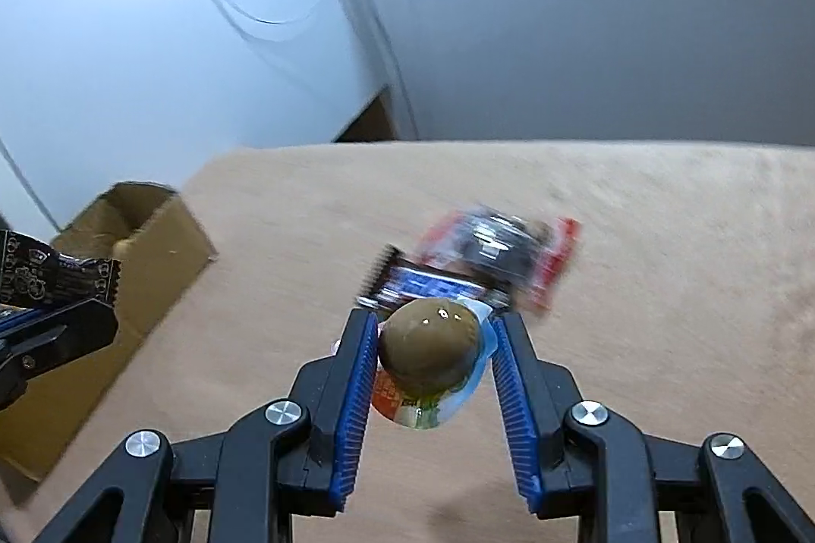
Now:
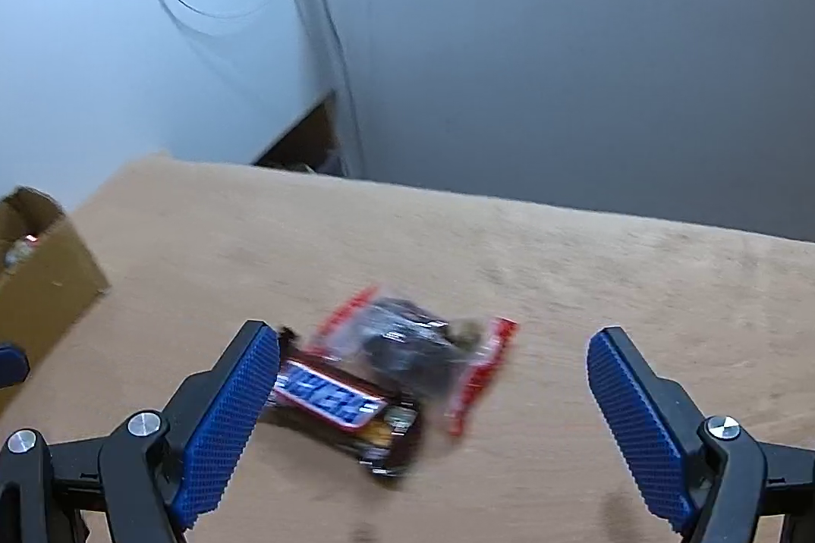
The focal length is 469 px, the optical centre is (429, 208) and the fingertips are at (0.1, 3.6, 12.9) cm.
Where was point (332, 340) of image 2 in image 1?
[435, 247]
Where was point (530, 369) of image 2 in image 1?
[593, 256]
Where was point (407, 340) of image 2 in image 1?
[495, 236]
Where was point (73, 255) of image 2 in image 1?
[185, 227]
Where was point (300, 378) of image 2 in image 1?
[413, 279]
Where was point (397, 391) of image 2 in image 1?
[491, 279]
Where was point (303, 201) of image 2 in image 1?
[384, 162]
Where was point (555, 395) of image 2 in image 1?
[615, 274]
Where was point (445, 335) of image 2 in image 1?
[524, 231]
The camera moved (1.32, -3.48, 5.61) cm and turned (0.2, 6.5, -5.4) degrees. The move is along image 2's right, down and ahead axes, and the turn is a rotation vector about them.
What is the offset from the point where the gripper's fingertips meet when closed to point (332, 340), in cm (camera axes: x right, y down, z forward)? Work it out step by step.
In image 1: (435, 247)
Lens distortion: small
Corrected for the turn = (435, 247) rotated by (-0.2, -6.5, 5.4) degrees = (378, 247)
Shift in y = 247 - 340 = -93 px
Pixels from centre = 247 - 208 = 39 px
Depth = (focal length * move down - pixels from centre * move ahead) / shift = (469 * (-3.48) - 39 * 5.61) / (-93) = (-1632.12 - 218.79) / (-93) = -1850.91 / (-93) = 19.9 cm
Right of the camera ~ -4.3 cm
Down from the camera ~ 5.9 cm
Offset = (right, down, depth) - fingertips = (-4.3, 5.9, 19.9) - (0.1, 3.6, 12.9) = (-4.4, 2.3, 7.0) cm
Is that point where the fingertips would close? no
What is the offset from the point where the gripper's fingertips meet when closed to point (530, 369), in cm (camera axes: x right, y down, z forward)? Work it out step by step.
In image 1: (593, 256)
Lens distortion: small
Corrected for the turn = (593, 256) rotated by (-0.2, -6.5, 5.4) degrees = (530, 268)
Shift in y = 268 - 369 = -101 px
Pixels from centre = 268 - 208 = 60 px
Depth = (focal length * move down - pixels from centre * move ahead) / shift = (469 * (-3.48) - 60 * 5.61) / (-101) = (-1632.12 - 336.6) / (-101) = -1968.72 / (-101) = 19.5 cm
Right of the camera ~ 4.5 cm
Down from the camera ~ 7.1 cm
Offset = (right, down, depth) - fingertips = (4.5, 7.1, 19.5) - (0.1, 3.6, 12.9) = (4.4, 3.5, 6.6) cm
Is that point where the fingertips would close? no
